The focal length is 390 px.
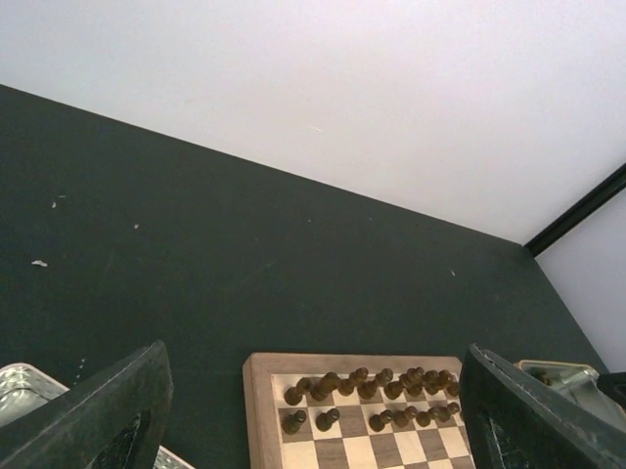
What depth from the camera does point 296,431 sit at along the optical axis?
0.343 metres

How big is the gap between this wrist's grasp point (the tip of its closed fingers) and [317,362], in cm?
32.3

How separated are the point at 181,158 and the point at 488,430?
55.7 cm

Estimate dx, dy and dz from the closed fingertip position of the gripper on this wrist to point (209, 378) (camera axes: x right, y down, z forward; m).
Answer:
(-0.101, 0.103, 0.269)

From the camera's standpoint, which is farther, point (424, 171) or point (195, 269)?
point (424, 171)

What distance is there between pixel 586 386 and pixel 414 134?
1.575 ft

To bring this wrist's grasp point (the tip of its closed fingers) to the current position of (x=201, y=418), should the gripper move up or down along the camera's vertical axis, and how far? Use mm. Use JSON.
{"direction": "down", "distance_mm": 129}

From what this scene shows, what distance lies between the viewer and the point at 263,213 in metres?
0.560

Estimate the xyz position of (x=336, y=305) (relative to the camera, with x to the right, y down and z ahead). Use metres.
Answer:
(0.029, 0.090, 0.503)

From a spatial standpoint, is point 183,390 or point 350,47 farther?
point 350,47

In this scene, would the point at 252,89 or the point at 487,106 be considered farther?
the point at 487,106

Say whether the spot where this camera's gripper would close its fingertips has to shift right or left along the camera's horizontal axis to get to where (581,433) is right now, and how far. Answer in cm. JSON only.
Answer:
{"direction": "right", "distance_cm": 3.8}

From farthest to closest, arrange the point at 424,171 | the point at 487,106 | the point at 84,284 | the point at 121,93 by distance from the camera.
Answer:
the point at 424,171 > the point at 487,106 > the point at 121,93 > the point at 84,284

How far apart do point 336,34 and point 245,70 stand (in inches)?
5.49

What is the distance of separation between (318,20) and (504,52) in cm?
29.2

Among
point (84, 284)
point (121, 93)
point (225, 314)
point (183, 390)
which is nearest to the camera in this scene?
point (183, 390)

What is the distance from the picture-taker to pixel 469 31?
0.551 m

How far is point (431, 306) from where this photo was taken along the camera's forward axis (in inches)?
23.24

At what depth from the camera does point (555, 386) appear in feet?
1.925

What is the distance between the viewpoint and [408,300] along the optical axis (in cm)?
57.4

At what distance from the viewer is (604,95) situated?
65.7 centimetres

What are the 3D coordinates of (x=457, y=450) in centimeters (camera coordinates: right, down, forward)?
(15.2, 22.9, 40.5)

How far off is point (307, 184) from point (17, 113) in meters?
0.414

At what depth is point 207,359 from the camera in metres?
0.378

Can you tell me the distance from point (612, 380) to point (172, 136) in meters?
0.651

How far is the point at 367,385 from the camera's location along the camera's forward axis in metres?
0.392

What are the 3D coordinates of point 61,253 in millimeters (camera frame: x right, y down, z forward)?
(-256, 17, 383)
